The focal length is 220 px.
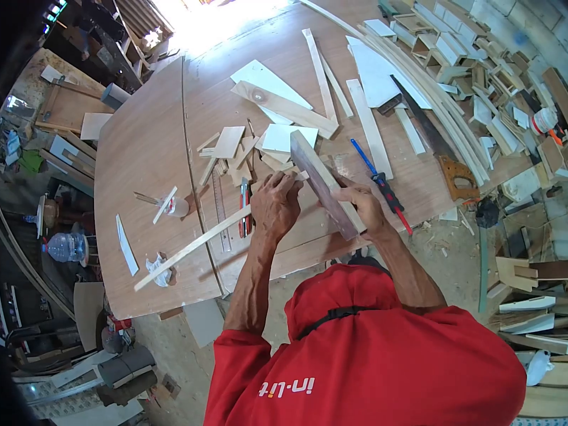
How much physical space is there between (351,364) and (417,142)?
598 mm

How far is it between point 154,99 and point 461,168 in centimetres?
135.3

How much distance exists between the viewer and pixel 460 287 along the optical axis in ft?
3.467

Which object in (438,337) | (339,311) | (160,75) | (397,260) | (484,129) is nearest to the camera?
(438,337)

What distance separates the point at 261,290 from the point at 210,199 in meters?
0.411

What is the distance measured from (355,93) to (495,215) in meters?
1.384

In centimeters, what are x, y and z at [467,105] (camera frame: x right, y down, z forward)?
(63.3, -40.0, 49.7)

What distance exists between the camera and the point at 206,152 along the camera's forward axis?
696 millimetres

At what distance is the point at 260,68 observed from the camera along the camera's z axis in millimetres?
697

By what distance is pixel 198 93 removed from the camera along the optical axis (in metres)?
0.786

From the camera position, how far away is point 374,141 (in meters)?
0.567

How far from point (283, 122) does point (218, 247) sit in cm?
42.7

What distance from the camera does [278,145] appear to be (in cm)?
62.9

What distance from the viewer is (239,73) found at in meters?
0.713

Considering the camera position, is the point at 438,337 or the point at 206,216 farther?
the point at 206,216

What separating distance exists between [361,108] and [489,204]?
1257mm

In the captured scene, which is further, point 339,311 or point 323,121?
point 323,121

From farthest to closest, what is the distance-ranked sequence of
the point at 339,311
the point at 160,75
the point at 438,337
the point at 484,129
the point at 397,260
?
the point at 160,75
the point at 484,129
the point at 339,311
the point at 397,260
the point at 438,337

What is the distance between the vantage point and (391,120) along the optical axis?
56.2 centimetres

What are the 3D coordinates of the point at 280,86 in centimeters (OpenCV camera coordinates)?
(-2.3, -43.2, 65.7)

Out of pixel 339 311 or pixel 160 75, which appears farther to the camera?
pixel 160 75

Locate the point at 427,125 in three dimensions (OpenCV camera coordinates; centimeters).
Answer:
(42.3, -27.3, 51.8)

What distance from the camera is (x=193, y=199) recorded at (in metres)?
0.700
